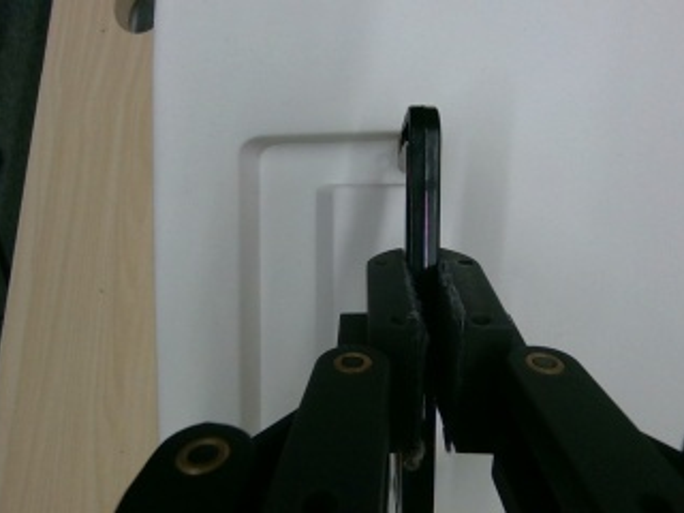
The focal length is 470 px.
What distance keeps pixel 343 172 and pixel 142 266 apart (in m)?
0.290

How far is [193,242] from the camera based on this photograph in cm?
16.0

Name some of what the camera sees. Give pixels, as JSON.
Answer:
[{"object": "lid", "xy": [567, 161]}, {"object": "black handle", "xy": [422, 193]}]

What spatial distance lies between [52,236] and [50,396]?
133 millimetres

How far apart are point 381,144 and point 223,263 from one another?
6.5 centimetres

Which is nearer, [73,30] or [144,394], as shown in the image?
[144,394]

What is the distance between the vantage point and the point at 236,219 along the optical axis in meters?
0.155

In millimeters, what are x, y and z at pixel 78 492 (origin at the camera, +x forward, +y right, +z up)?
(389, -212, -190)

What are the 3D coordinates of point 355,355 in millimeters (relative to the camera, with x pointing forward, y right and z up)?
(75, 2, -16)

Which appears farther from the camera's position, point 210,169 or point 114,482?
point 114,482

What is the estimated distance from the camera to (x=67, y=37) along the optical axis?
41.8 centimetres

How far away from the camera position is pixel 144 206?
0.389m

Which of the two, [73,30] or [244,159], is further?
[73,30]

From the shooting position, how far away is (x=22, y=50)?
1272 mm

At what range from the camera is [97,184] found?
1.316 ft

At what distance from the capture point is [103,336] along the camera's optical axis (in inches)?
15.37

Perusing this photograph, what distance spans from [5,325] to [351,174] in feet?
1.318

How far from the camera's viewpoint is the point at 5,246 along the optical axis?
1.237 metres
